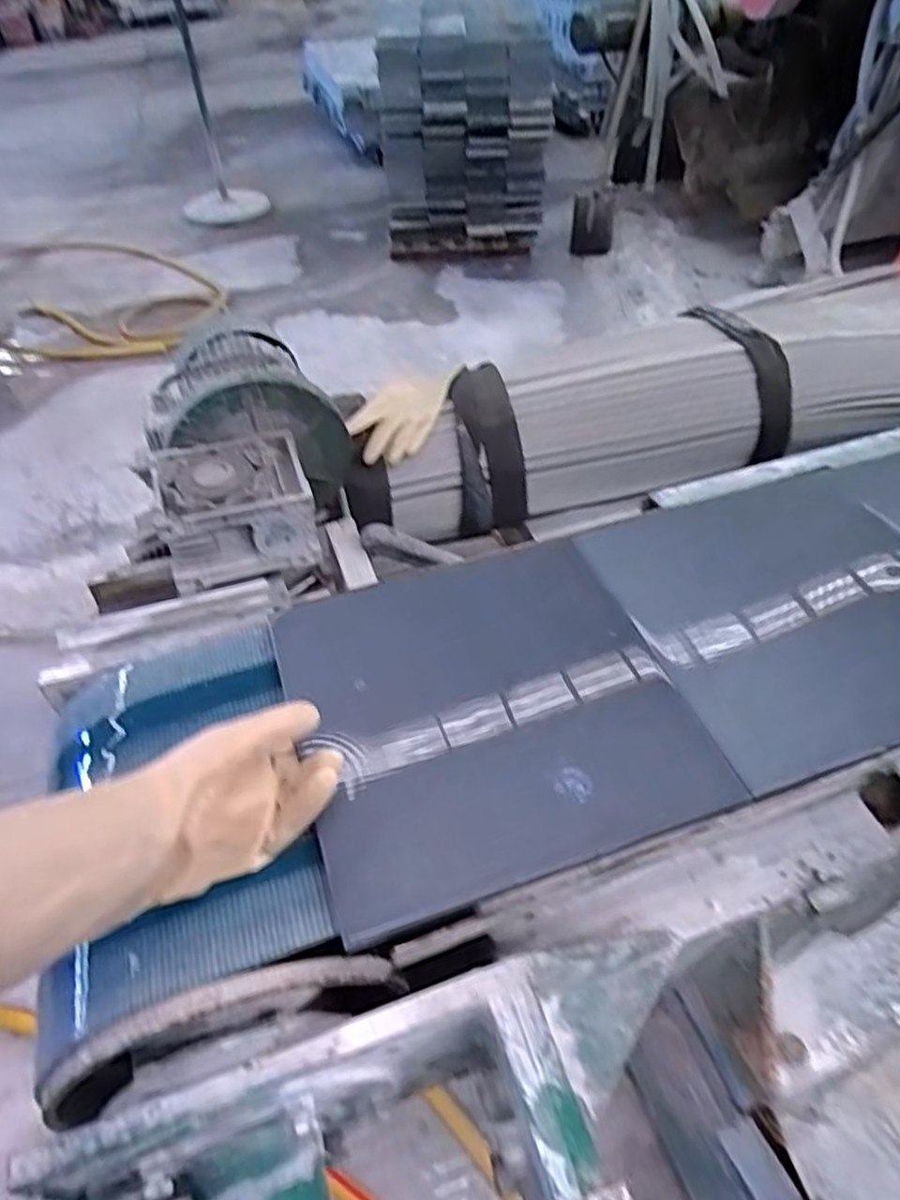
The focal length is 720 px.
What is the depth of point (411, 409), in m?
1.022
